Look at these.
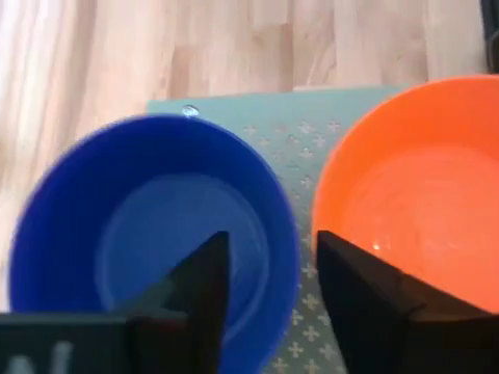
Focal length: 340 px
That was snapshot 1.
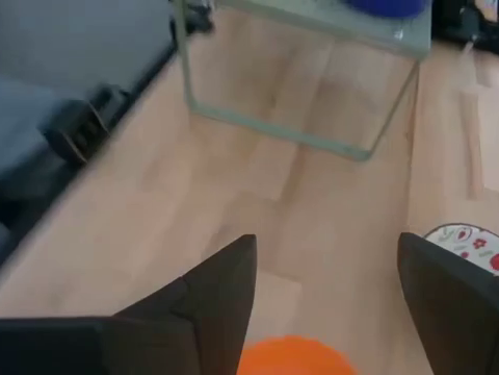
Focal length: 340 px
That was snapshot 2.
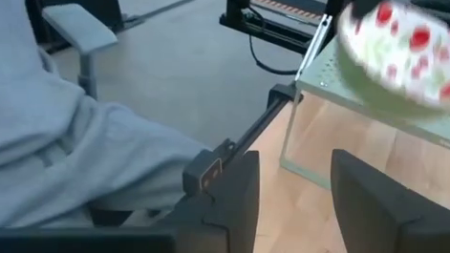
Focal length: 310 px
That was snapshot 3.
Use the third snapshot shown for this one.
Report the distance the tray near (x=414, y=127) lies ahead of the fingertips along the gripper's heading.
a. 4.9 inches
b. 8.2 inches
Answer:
b. 8.2 inches
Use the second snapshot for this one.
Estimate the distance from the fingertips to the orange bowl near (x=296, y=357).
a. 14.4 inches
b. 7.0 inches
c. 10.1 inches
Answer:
b. 7.0 inches
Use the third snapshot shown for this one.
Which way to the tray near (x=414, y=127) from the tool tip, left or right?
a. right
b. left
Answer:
a. right
